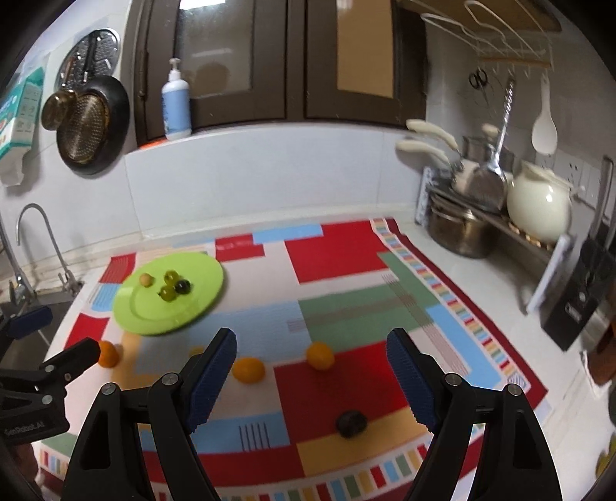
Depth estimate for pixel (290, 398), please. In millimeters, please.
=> Looks like 228 mm.
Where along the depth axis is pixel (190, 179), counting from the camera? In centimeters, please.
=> I'd say 42.5 cm.
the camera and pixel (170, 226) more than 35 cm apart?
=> yes
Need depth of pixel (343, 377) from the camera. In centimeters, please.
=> It's about 25.1 cm away.
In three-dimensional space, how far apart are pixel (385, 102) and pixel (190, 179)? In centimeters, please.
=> That's roughly 50.4 cm.
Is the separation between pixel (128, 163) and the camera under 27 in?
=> yes
